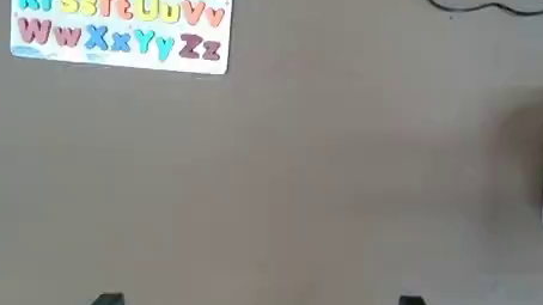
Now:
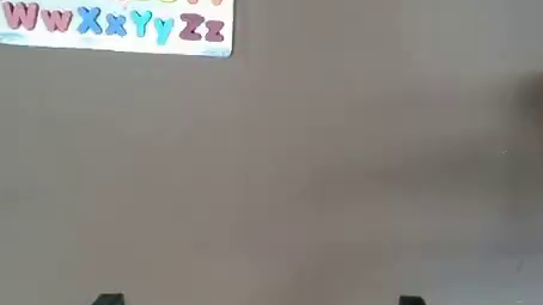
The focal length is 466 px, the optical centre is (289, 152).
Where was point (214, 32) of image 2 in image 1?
[211, 52]
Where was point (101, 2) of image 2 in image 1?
[108, 21]
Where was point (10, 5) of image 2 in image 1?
[25, 21]
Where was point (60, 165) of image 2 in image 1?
[61, 171]
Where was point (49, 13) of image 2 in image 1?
[60, 30]
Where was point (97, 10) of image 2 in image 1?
[104, 28]
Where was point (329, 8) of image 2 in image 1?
[318, 34]
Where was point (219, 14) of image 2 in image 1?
[216, 35]
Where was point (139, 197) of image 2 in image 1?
[133, 204]
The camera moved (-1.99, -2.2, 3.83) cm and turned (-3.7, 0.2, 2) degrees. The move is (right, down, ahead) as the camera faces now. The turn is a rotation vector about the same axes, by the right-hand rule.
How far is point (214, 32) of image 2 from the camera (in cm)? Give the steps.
In image 1: (211, 52)
Lens distortion: small
Corrected for the turn = (211, 52) rotated by (3.7, -0.2, -2) degrees = (204, 23)
Parallax in x = 204 - 214 = -10 px
Pixels from centre = 204 - 289 = -85 px
Depth = (focal length · move right - pixels from centre · move ahead) / parallax = (466 · (-1.99) - (-85) · 3.83) / (-10) = (-927.34 - (-325.55)) / (-10) = -601.79 / (-10) = 60.2 cm
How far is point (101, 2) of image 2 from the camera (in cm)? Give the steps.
In image 1: (108, 21)
Lens distortion: small
Corrected for the turn = (108, 21) rotated by (3.7, -0.2, -2) degrees = (97, -6)
Parallax in y = -6 - 2 = -8 px, too small to triangulate
Estimated depth ≈ 58.5 cm
